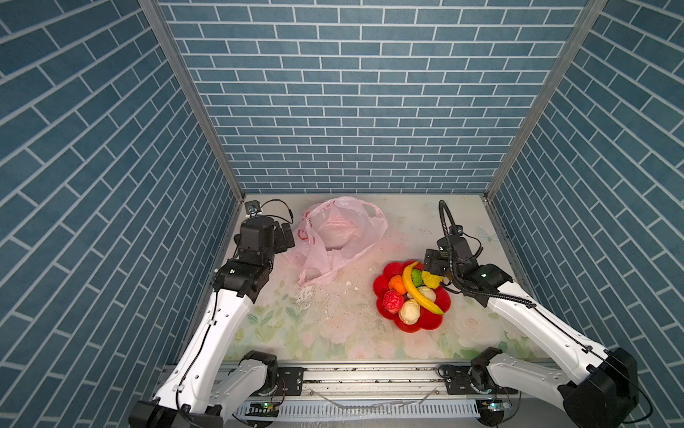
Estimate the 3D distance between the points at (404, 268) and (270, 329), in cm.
48.0
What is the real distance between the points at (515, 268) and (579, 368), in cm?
67.4
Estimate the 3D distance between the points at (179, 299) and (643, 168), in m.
1.304
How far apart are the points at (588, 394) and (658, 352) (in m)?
0.369
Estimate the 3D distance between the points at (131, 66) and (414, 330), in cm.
105.0
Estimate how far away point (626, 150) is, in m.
0.645
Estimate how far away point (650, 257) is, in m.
0.591
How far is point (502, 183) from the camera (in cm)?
118.5
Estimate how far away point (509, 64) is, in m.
0.839
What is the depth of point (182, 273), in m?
0.852
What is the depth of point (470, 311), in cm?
89.0
